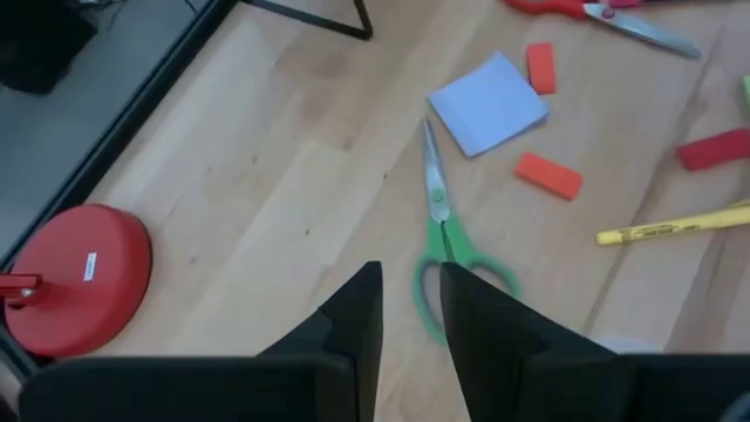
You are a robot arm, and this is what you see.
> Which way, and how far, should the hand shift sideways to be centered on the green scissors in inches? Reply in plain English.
Maybe 2 inches right.
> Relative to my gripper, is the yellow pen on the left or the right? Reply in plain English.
It's right for the yellow pen.
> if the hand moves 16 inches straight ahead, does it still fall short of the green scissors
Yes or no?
No
